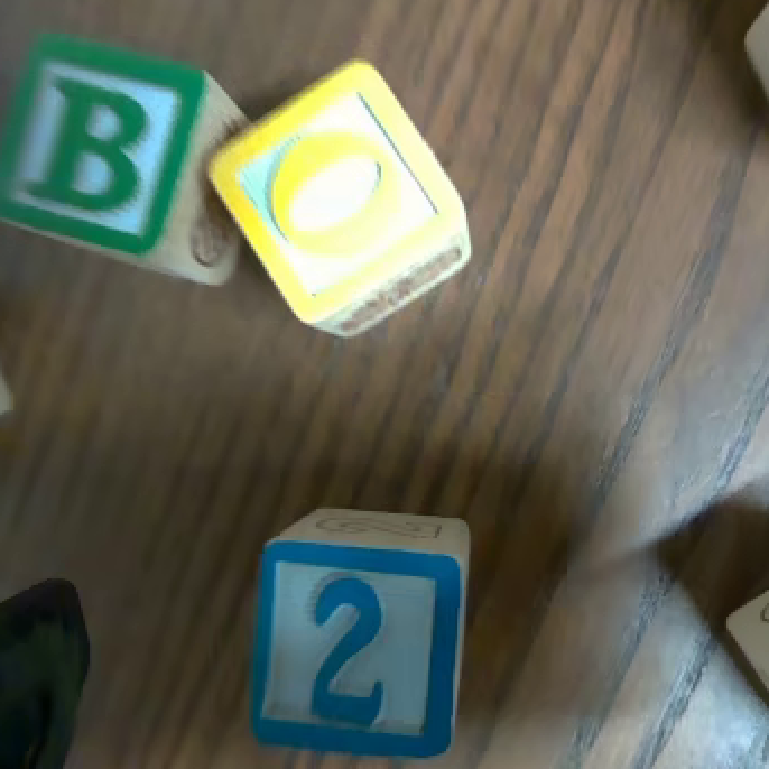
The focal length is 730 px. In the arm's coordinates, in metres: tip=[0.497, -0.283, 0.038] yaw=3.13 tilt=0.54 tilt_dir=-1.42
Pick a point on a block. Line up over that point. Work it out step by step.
Block: at (362, 570)
Going straight down, the gripper lands at: (427, 609)
Error right in the picture: about -0.010 m
Error up in the picture: about 0.005 m
Picture right, in the arm's axes = (cos(yaw), sin(yaw)) = (cos(3.13), sin(3.13)) = (-1.000, 0.012)
Picture up, in the arm's axes = (-sin(yaw), cos(yaw)) = (-0.012, -1.000)
Move = error right * picture right + error up * picture up = -0.010 * (-1.000, 0.012) + 0.005 * (-0.012, -1.000) = (0.010, -0.005) m
Target = tip + move = (0.497, -0.283) + (0.010, -0.005) = (0.507, -0.288) m
Length of the move = sqrt(0.010^2 + (-0.005)^2) = 0.011 m
Lined up to begin with (within 0.02 m)? 0.011 < 0.02, so yes
